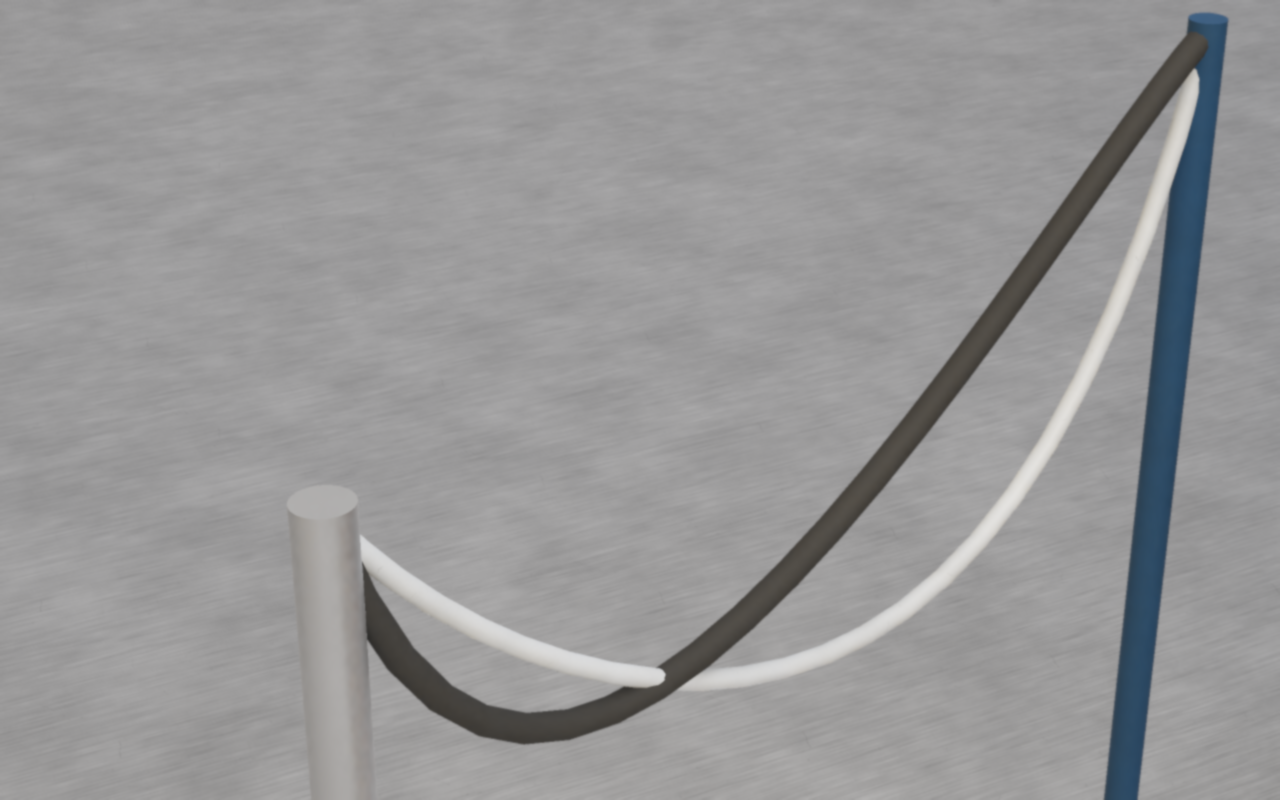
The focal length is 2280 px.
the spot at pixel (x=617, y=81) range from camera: 2.1 m
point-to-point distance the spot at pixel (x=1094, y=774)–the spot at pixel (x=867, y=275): 0.6 m
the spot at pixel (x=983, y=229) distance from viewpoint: 1.8 m
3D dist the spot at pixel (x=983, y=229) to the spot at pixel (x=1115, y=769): 0.8 m
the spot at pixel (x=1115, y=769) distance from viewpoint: 1.0 m
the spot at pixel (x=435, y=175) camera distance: 1.9 m
